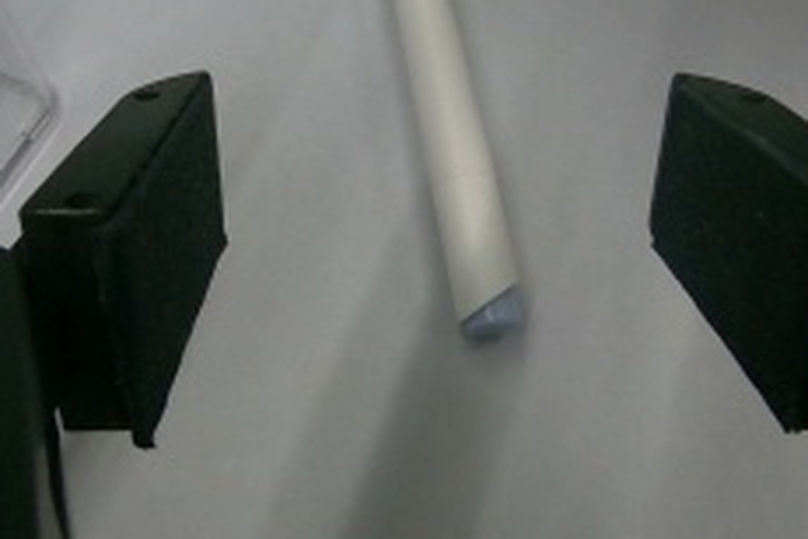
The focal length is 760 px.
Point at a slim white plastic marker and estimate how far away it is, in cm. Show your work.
Location: (438, 57)
Endpoints: (402, 62), (464, 49)
Span in pixels = sqrt((464 - 402)**2 + (62 - 49)**2) = 63 px
Actual span ~ 1.3 cm
Distance from the camera = focal length * actual span / span in pixels = 760 * 1.3 / 63 = 15.7 cm
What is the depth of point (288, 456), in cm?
13.1
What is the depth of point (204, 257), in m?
0.10
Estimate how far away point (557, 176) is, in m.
0.16
